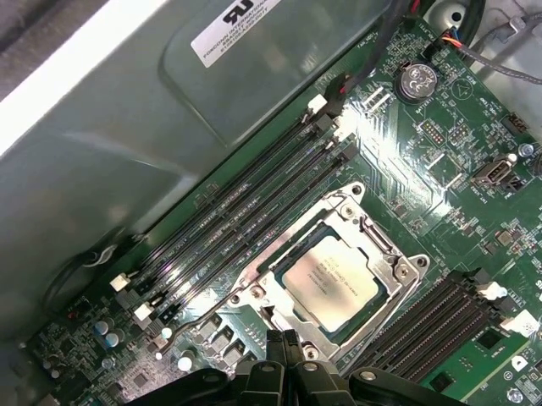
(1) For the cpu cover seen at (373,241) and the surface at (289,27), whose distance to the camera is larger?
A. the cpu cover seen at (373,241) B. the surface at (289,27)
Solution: A
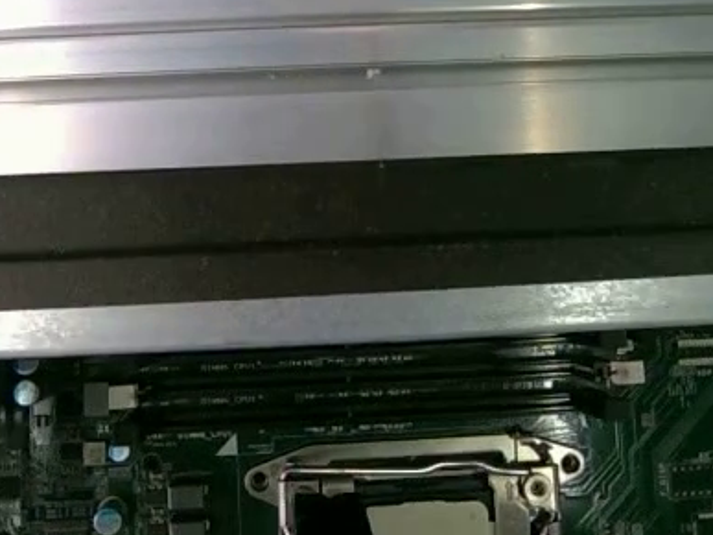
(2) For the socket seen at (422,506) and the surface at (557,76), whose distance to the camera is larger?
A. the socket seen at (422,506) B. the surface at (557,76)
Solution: B
